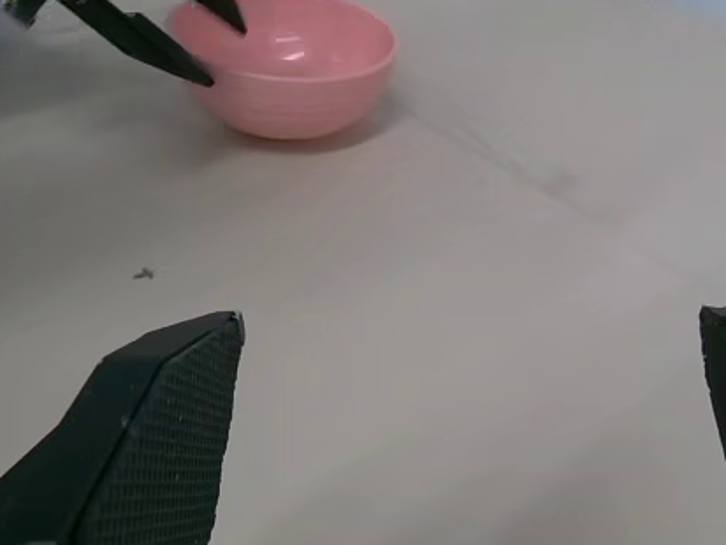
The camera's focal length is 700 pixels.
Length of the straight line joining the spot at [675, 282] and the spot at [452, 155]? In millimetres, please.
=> 142 millimetres
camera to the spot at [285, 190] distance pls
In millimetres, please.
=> 353 millimetres
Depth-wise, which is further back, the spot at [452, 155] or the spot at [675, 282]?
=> The spot at [452, 155]
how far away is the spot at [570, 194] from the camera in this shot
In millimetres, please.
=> 385 millimetres
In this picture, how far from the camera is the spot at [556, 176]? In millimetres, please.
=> 396 millimetres
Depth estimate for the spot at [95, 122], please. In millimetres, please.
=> 377 millimetres
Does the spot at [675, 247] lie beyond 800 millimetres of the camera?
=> Nope
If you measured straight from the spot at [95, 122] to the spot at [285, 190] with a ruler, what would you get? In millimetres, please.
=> 114 millimetres
